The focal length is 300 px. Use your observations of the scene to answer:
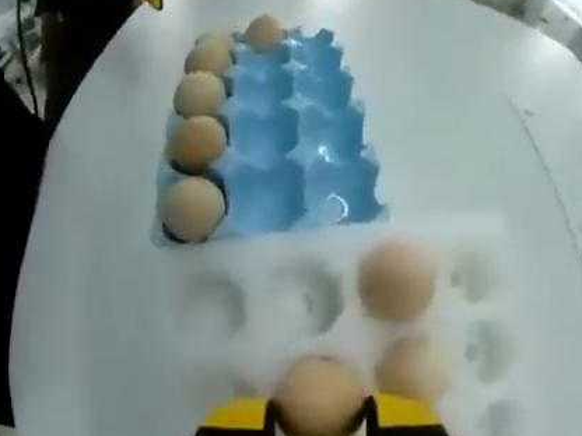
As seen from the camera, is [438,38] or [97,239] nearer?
[97,239]

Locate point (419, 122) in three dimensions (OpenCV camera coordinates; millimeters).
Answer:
(116, -93, 247)

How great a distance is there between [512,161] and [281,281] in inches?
10.19

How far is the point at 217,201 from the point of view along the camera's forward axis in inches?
6.48

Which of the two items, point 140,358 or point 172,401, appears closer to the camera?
point 172,401

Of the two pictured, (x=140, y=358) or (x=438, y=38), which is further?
(x=438, y=38)

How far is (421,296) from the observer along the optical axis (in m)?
0.128

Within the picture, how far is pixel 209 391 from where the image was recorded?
12.7 cm

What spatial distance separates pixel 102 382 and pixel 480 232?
28.0cm

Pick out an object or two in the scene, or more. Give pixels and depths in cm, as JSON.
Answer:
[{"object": "blue egg tray", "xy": [297, 140], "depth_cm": 19.2}, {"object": "table", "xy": [458, 98], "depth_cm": 27.0}, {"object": "white tray", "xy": [245, 302], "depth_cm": 14.6}, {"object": "brown egg", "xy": [319, 397], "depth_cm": 9.5}]

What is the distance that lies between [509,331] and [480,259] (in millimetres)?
52

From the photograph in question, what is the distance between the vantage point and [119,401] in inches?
5.71

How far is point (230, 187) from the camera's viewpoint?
6.95 inches

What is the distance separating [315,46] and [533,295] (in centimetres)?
31.1

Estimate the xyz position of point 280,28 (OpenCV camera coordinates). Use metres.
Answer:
(-0.015, -0.190, 0.250)

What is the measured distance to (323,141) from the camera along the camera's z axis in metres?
0.204

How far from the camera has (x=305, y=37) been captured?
27.7cm

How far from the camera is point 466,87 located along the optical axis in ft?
0.929
